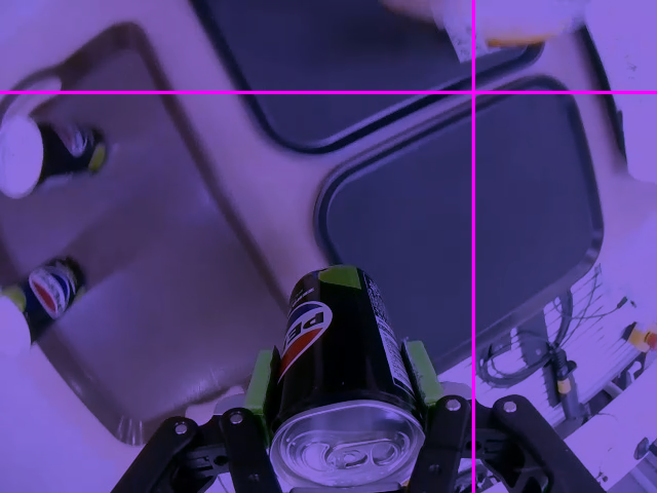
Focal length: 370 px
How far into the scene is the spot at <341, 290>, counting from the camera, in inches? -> 6.5 inches
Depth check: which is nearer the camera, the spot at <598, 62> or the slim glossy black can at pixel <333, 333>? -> the slim glossy black can at pixel <333, 333>
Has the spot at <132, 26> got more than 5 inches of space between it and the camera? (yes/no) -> yes
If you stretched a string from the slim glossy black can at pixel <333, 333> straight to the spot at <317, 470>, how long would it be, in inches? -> 1.9 inches
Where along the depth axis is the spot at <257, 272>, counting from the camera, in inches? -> 14.0 inches
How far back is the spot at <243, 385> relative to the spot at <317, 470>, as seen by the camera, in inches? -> 11.3 inches
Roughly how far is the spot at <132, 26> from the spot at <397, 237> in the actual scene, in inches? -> 12.8 inches
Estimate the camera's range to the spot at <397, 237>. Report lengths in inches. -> 14.5 inches
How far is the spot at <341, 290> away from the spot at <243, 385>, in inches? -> 10.9 inches
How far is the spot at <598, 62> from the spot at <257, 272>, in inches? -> 18.4 inches
